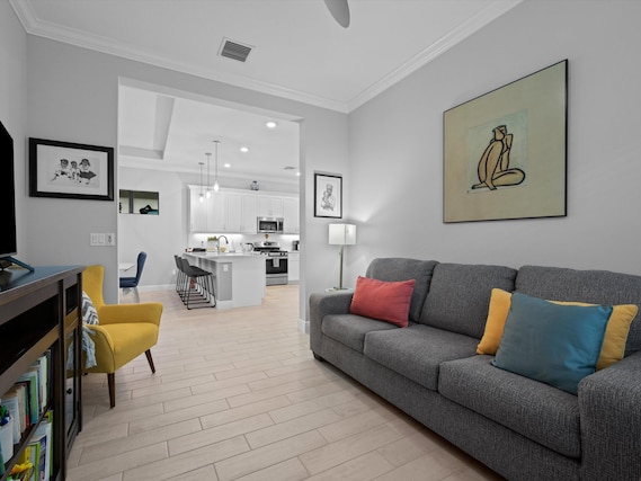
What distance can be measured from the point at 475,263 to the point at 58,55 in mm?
3899

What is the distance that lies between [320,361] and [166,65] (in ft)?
10.6

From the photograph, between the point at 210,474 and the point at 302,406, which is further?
the point at 302,406

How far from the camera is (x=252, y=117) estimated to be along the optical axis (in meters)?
4.52

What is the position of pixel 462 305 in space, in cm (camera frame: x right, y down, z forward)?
(100, 46, 230)

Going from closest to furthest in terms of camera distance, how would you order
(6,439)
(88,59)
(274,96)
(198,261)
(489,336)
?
(6,439) → (489,336) → (88,59) → (274,96) → (198,261)

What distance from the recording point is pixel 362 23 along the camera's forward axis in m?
2.64

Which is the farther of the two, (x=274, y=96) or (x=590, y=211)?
(x=274, y=96)

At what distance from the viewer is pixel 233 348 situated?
129 inches

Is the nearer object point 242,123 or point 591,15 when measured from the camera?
point 591,15

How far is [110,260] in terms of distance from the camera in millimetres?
2762

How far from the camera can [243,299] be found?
5346 millimetres

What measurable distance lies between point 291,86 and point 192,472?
11.8 feet

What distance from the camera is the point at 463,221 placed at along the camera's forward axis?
2733 millimetres

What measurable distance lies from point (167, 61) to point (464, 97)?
2781 mm

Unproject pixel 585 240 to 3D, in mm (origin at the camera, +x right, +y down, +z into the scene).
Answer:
(1633, 0, 2047)

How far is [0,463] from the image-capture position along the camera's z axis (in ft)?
3.05

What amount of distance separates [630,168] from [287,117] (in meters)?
3.08

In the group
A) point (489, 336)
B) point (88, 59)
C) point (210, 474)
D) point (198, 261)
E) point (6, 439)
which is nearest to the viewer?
point (6, 439)

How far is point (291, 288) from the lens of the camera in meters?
7.38

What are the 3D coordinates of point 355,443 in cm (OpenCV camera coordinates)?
(19, 114, 179)

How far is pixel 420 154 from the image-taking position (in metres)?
3.15

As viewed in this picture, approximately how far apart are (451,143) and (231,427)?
275 cm
